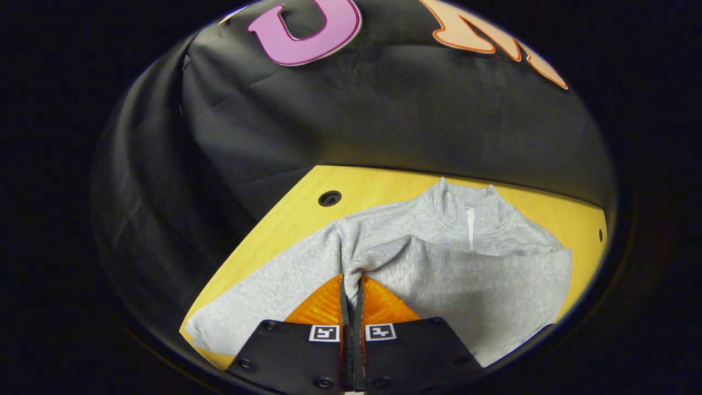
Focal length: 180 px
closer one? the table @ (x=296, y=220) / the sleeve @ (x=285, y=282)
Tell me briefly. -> I'd say the sleeve.
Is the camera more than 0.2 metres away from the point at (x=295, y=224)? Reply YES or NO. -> YES
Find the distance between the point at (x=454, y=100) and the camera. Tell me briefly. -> Roughly 0.226 metres.
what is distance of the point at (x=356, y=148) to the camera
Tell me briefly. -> Maybe 0.382 metres.
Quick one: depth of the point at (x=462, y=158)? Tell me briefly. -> 0.304 metres or so.
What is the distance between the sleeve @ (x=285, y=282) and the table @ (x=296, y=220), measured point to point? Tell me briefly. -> Somewhere around 0.163 metres.
